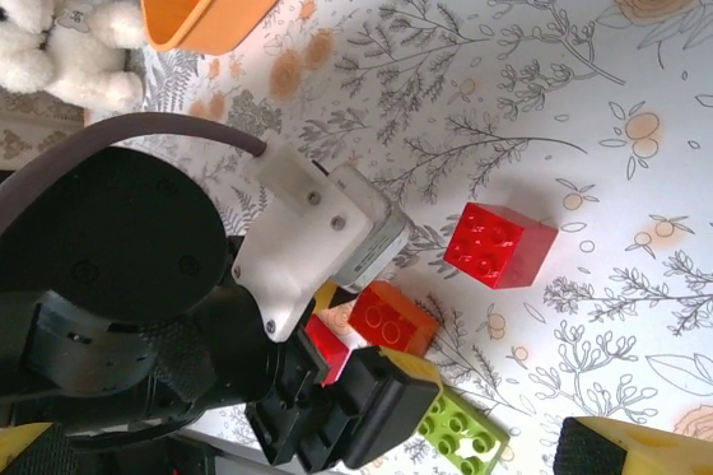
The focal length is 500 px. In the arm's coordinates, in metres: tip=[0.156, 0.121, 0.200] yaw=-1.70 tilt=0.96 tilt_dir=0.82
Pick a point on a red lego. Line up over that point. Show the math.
Red lego: pixel (499, 246)
Where the gripper would land: (640, 343)
Offset right in the image ~ -0.043 m
Offset up in the image ~ 0.045 m
Image right, in the arm's axes = (cos(yaw), sin(yaw)) = (cos(-1.70), sin(-1.70)) = (-0.129, -0.992)
Image up, in the arm's axes = (-sin(yaw), cos(yaw)) = (0.992, -0.129)
Move = offset right * image right + offset up * image up = -0.043 * (-0.129, -0.992) + 0.045 * (0.992, -0.129) = (0.050, 0.037) m
Target = tip + move = (0.156, 0.121) + (0.050, 0.037) = (0.206, 0.158) m
Distance to move = sqrt(0.050**2 + 0.037**2) = 0.062 m
Lined up to begin with (within 0.02 m)? 0.062 >= 0.02, so no
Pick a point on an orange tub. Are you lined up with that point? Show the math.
Orange tub: pixel (210, 24)
Where the gripper would land: (640, 343)
Offset right in the image ~ -0.276 m
Offset up in the image ~ 0.241 m
Image right, in the arm's axes = (cos(yaw), sin(yaw)) = (cos(-1.70), sin(-1.70)) = (-0.129, -0.992)
Image up, in the arm's axes = (-sin(yaw), cos(yaw)) = (0.992, -0.129)
Move = offset right * image right + offset up * image up = -0.276 * (-0.129, -0.992) + 0.241 * (0.992, -0.129) = (0.275, 0.243) m
Target = tip + move = (0.156, 0.121) + (0.275, 0.243) = (0.431, 0.364) m
Distance to move = sqrt(0.275**2 + 0.243**2) = 0.367 m
Lined up (within 0.02 m)? 0.367 >= 0.02, so no
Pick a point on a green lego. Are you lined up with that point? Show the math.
Green lego: pixel (465, 437)
Where the gripper would land: (640, 343)
Offset right in the image ~ -0.084 m
Offset up in the image ~ -0.056 m
Image right, in the arm's axes = (cos(yaw), sin(yaw)) = (cos(-1.70), sin(-1.70)) = (-0.129, -0.992)
Image up, in the arm's axes = (-sin(yaw), cos(yaw)) = (0.992, -0.129)
Move = offset right * image right + offset up * image up = -0.084 * (-0.129, -0.992) + (-0.056) * (0.992, -0.129) = (-0.045, 0.091) m
Target = tip + move = (0.156, 0.121) + (-0.045, 0.091) = (0.111, 0.212) m
Distance to move = sqrt((-0.045)**2 + 0.091**2) = 0.102 m
Lined up (within 0.02 m)? 0.102 >= 0.02, so no
